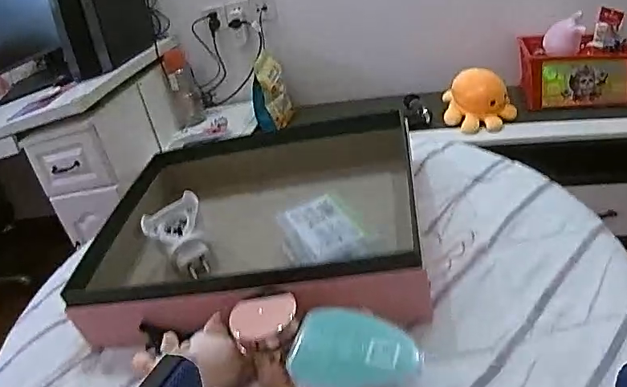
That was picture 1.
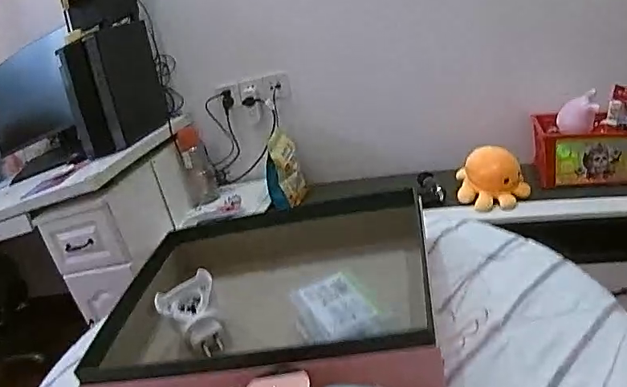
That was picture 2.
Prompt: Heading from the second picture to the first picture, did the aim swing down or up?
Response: down

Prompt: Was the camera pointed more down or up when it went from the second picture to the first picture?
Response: down

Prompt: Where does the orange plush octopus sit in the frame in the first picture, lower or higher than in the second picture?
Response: higher

